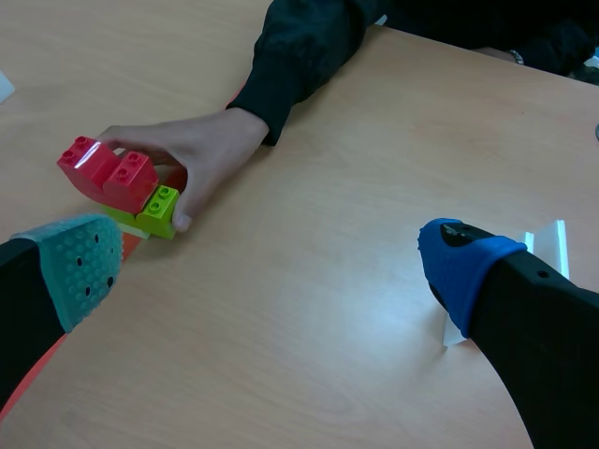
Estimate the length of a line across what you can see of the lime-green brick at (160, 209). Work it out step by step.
Real size ≈ 4.6 cm
Edges: (152, 233), (168, 187)
Size in the image = sqrt((168 - 152)^2 + (233 - 187)^2) = 49 px
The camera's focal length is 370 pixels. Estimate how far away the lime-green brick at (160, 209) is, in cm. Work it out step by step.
Depth = focal length * real size / size in the image = 370 * 4.6 / 49 = 34.7 cm
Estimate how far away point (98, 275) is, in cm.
10.3
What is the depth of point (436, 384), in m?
0.315
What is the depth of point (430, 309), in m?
0.348
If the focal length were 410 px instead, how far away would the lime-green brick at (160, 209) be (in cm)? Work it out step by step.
Depth = focal length * real size / size in the image = 410 * 4.6 / 49 = 38.5 cm
